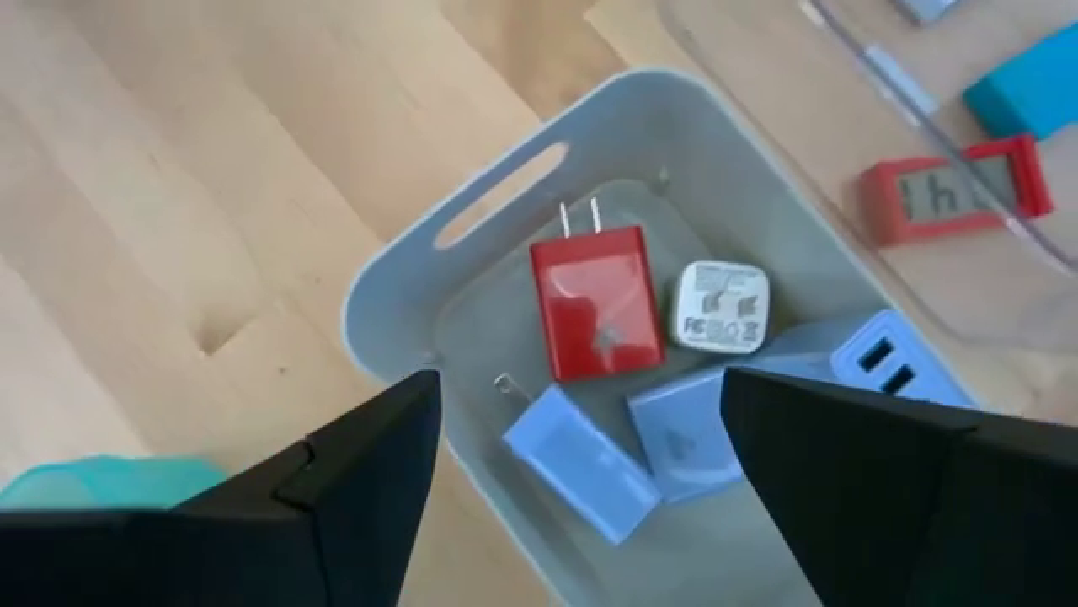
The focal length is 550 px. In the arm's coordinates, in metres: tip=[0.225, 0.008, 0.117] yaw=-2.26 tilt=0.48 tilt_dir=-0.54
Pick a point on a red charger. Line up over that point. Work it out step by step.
Red charger: at (593, 307)
Spot straight below the gripper: (585, 381)
Offset right in the picture ≈ 0.004 m
Offset up in the picture ≈ 0.028 m
Picture right, in the arm's axes = (cos(yaw), sin(yaw)) = (cos(-2.26), sin(-2.26)) = (-0.636, -0.772)
Picture up, in the arm's axes = (-sin(yaw), cos(yaw)) = (0.772, -0.636)
Move = offset right * picture right + offset up * picture up = 0.004 * (-0.636, -0.772) + 0.028 * (0.772, -0.636) = (0.019, -0.021) m
Target = tip + move = (0.225, 0.008) + (0.019, -0.021) = (0.244, -0.013) m
Distance to move = sqrt(0.019^2 + (-0.021)^2) = 0.028 m
Lined up before moving (within 0.02 m)? 0.028 >= 0.02, so no
